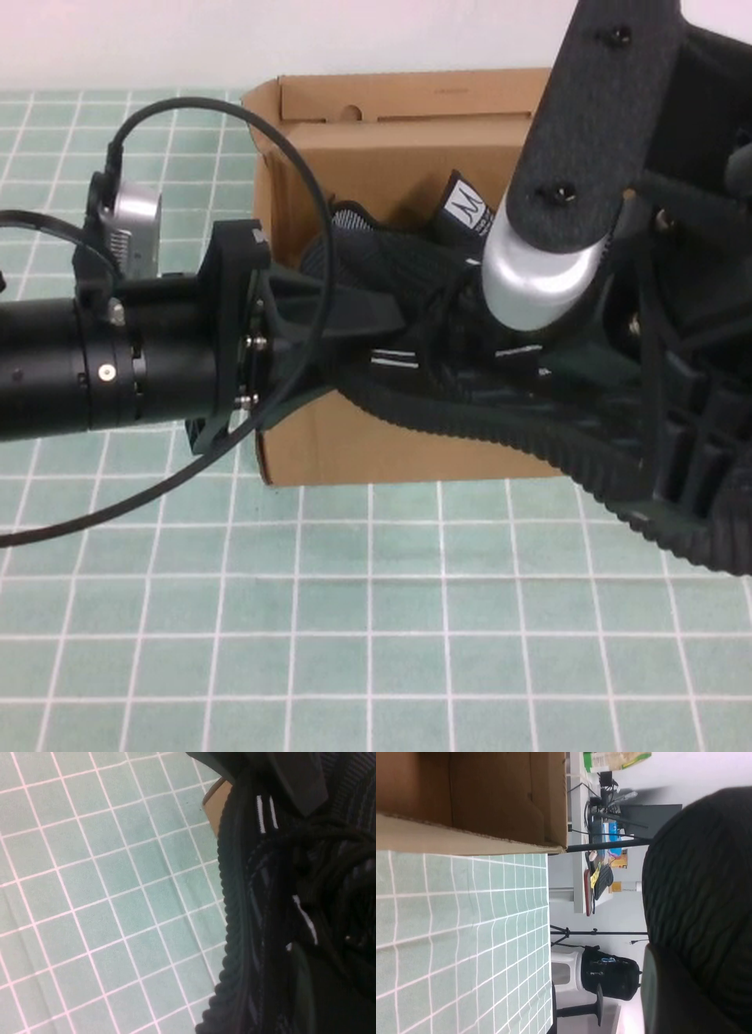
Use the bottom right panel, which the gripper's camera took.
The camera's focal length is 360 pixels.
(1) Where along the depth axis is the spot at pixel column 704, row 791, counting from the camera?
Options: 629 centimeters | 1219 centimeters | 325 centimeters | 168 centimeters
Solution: 168 centimeters
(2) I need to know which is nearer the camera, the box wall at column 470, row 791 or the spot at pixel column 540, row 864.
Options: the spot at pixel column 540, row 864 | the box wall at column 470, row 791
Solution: the box wall at column 470, row 791
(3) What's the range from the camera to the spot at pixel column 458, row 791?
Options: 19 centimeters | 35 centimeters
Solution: 35 centimeters
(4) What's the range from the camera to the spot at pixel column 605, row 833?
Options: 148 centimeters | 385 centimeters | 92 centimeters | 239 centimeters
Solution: 148 centimeters
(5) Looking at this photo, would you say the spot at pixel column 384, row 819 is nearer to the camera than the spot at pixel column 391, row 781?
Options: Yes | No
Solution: Yes
